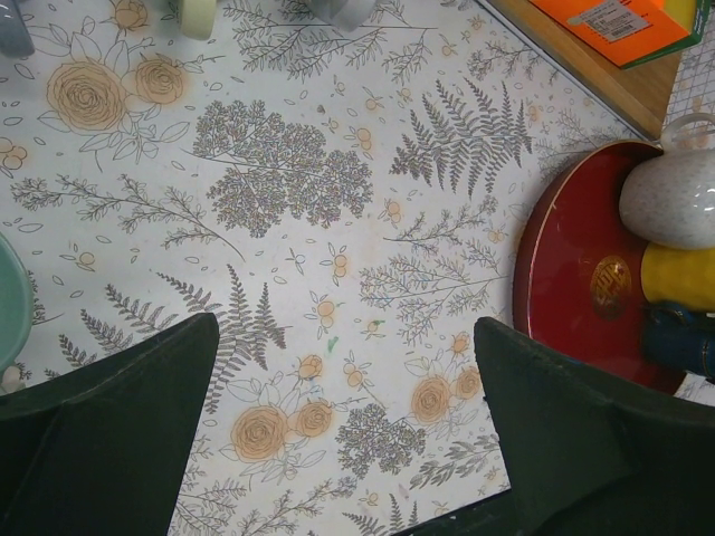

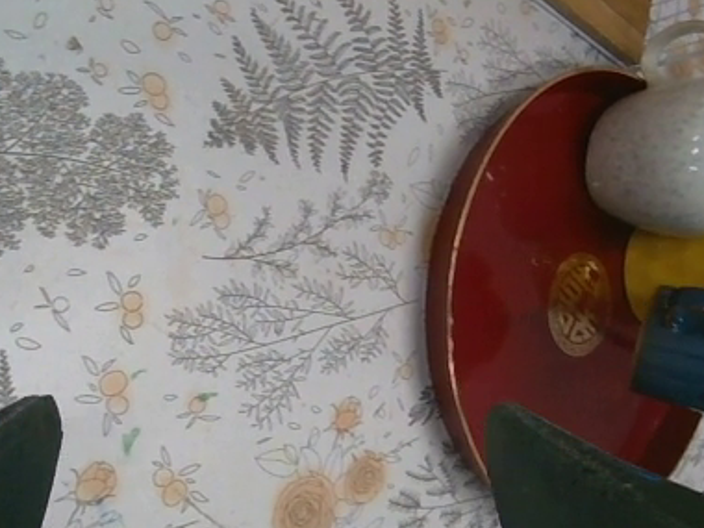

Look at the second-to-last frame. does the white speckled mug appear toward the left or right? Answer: right
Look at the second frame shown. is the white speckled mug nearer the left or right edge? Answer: right
